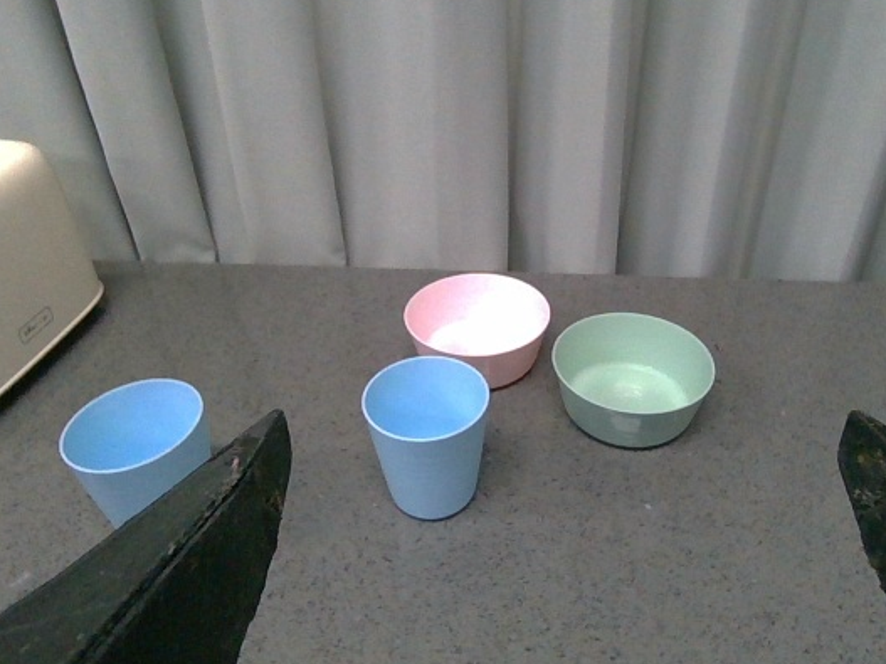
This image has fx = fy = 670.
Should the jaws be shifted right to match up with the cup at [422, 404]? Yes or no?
No
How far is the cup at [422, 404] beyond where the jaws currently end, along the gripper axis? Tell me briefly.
10.7 in or so.
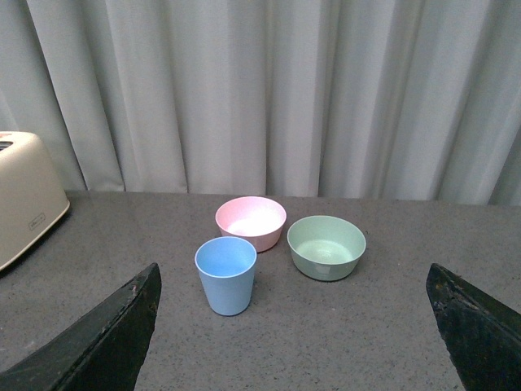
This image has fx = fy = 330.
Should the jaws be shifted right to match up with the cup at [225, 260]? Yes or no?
No
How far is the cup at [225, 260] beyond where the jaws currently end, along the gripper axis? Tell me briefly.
10.7 in or so.
